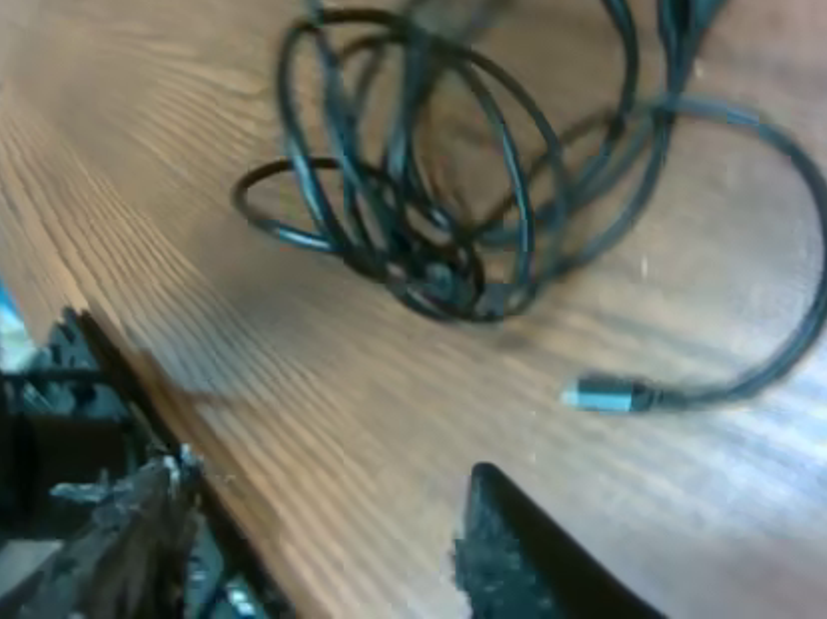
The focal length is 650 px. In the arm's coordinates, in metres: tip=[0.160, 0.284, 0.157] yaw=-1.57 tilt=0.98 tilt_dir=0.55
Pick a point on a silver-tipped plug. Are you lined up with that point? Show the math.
Silver-tipped plug: at (604, 392)
Spot straight below the gripper: (641, 497)
Error right in the picture ≈ -0.007 m
Error up in the picture ≈ 0.036 m
Picture right, in the arm's axes = (cos(yaw), sin(yaw)) = (cos(-1.57), sin(-1.57)) = (0.001, -1.000)
Picture up, in the arm's axes = (-sin(yaw), cos(yaw)) = (1.000, 0.001)
Move = error right * picture right + error up * picture up = -0.007 * (0.001, -1.000) + 0.036 * (1.000, 0.001) = (0.036, 0.007) m
Goal = tip + move = (0.160, 0.284) + (0.036, 0.007) = (0.196, 0.291) m
Distance to move = sqrt(0.036^2 + 0.007^2) = 0.037 m
Lined up (within 0.02 m)? 0.037 >= 0.02, so no
